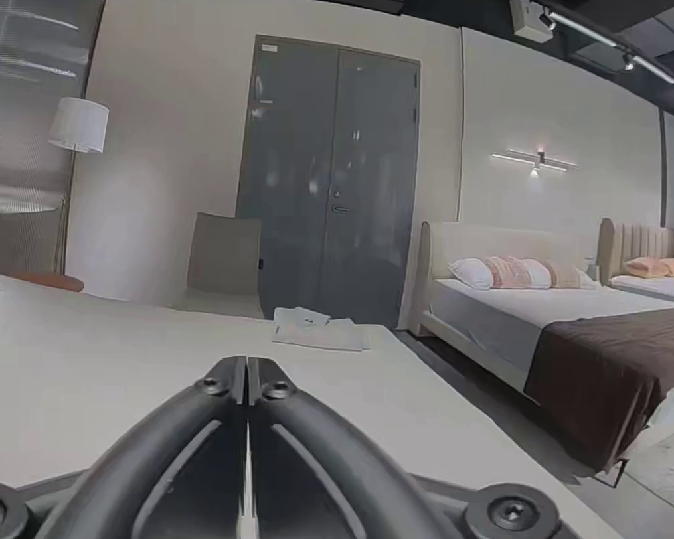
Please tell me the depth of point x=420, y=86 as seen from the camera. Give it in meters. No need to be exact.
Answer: Roughly 3.02 meters from the viewpoint.
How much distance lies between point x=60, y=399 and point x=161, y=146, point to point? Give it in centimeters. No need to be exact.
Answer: Estimated: 247 centimeters.
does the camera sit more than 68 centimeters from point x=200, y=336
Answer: Yes
